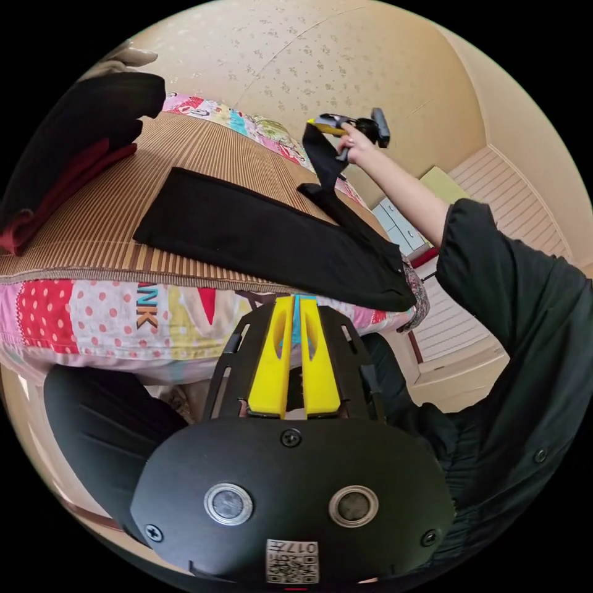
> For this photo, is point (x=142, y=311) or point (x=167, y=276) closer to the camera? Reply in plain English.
I'd say point (x=142, y=311).
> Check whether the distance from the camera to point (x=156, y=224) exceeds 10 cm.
yes
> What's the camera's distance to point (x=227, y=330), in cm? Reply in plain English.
Somewhere near 22.8 cm.
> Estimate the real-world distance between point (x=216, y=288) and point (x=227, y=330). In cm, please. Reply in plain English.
6.2 cm or so.
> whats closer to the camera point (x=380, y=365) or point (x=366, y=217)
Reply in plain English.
I'd say point (x=380, y=365).
